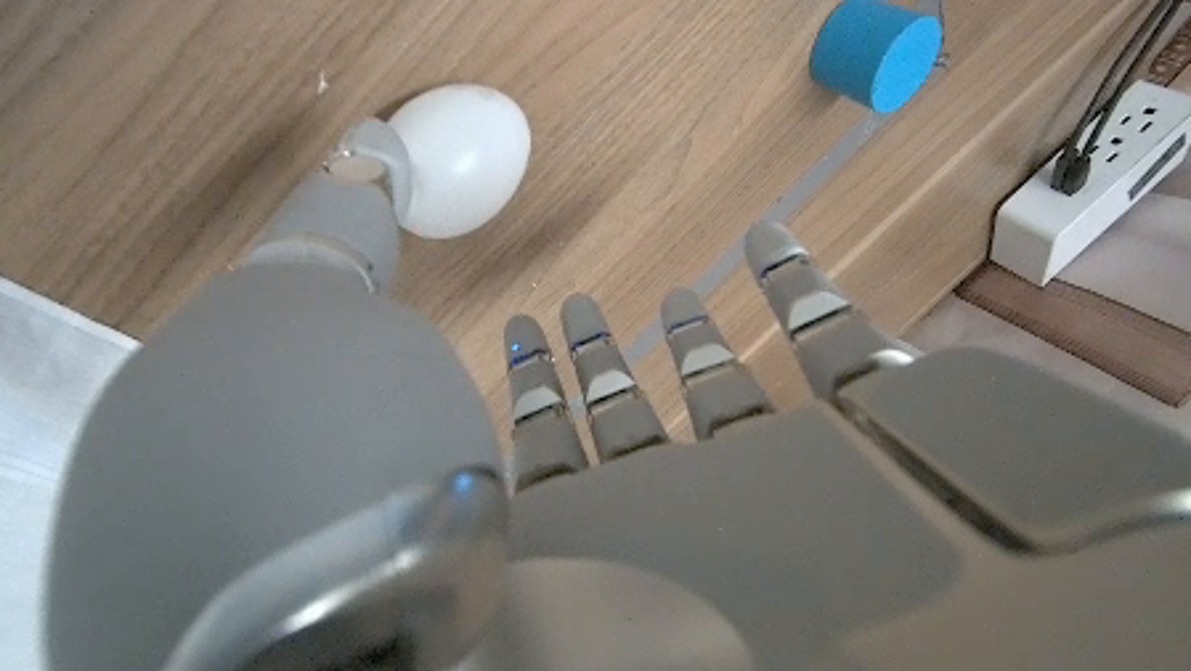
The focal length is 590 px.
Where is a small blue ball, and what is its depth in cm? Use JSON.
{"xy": [876, 54], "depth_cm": 25.6}
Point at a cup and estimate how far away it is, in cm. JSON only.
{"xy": [457, 160], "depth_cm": 18.0}
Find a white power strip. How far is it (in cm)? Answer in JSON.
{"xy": [1126, 163], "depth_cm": 45.4}
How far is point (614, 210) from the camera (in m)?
0.276
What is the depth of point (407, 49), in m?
0.191
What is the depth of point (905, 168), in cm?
38.3
